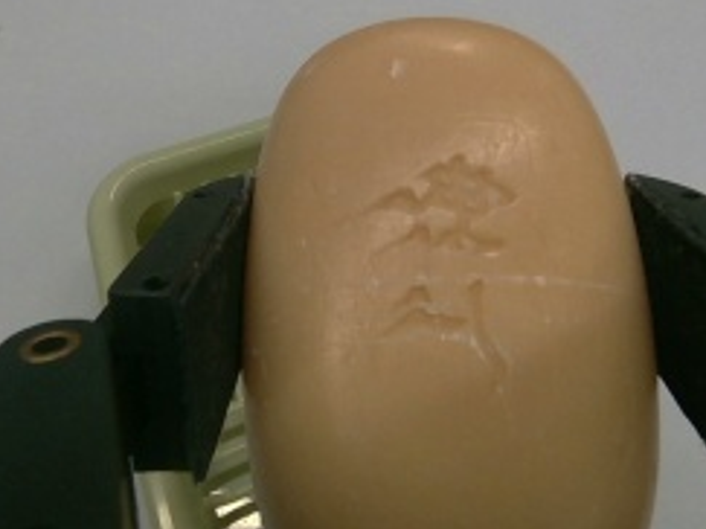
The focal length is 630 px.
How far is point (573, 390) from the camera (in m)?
0.073
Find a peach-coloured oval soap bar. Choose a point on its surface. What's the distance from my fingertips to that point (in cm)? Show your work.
Where the fingertips would meet: pixel (425, 225), depth ≈ 11.4 cm
Peach-coloured oval soap bar: pixel (451, 353), depth ≈ 7.2 cm
Forward = object depth − fingertip depth = 7.2 − 11.4 = -4.2 cm
Right of the fingertips ≈ 0.0 cm
Down from the fingertips ≈ 1.2 cm
Total distance = √(forward² + right² + down²) = √((-4.2)² + 0.0² + 1.2²) = 4.4 cm
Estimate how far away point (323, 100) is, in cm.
8.8
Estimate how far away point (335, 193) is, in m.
0.081
